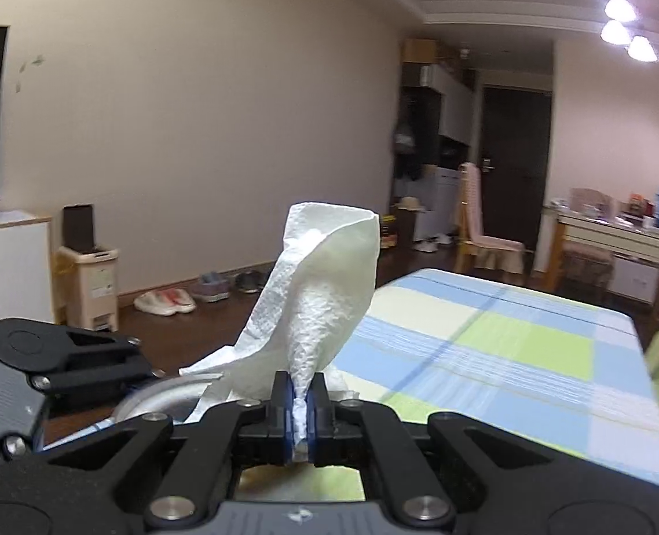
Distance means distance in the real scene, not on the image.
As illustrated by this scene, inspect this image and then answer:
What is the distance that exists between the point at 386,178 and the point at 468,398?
170.78 inches

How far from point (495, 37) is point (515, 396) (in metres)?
4.863

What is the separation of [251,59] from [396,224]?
230.1cm

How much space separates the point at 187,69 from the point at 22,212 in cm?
129.5

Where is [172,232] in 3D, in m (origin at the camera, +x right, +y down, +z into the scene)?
(-0.952, -0.219, 2.539)

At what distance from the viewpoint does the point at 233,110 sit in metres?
2.730

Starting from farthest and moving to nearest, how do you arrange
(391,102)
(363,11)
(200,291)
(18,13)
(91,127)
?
(391,102) → (363,11) → (200,291) → (91,127) → (18,13)

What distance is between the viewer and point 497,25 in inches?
147.72

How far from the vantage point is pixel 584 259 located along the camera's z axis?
3.138 metres

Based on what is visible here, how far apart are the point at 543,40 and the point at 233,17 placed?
3.282m

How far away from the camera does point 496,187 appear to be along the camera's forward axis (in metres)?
5.408

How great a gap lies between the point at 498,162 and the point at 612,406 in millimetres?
5588

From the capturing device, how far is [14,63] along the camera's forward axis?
149.0 centimetres

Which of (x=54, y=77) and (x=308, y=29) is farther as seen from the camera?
(x=308, y=29)

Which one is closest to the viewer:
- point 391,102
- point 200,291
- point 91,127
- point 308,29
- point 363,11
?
point 91,127

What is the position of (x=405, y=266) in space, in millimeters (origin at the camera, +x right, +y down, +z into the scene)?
(668, -15, 3820)

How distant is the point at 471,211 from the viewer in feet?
9.553

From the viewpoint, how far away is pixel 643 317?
2.849 meters

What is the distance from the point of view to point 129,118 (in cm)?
211.8

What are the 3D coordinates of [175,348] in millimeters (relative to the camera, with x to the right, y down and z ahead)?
(-707, 371, 1896)

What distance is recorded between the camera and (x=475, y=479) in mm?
68

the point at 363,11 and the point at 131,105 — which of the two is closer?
the point at 131,105

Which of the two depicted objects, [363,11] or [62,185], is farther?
[363,11]
